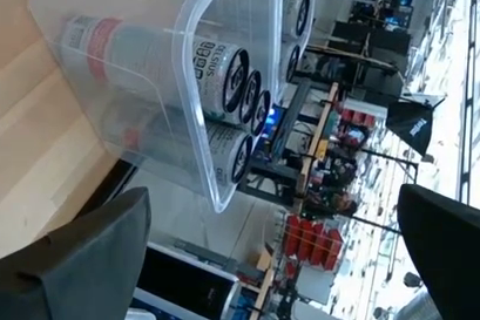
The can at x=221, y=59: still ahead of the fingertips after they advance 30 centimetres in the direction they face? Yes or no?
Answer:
No
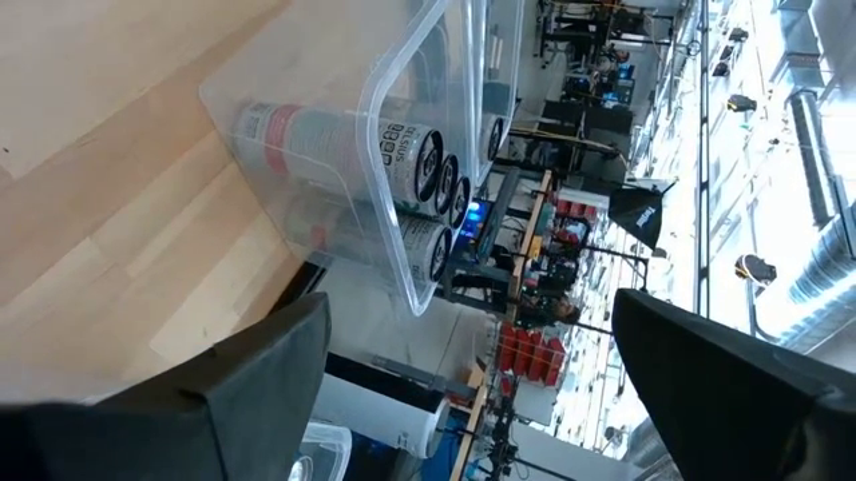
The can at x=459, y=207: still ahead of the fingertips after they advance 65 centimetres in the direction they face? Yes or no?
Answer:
No
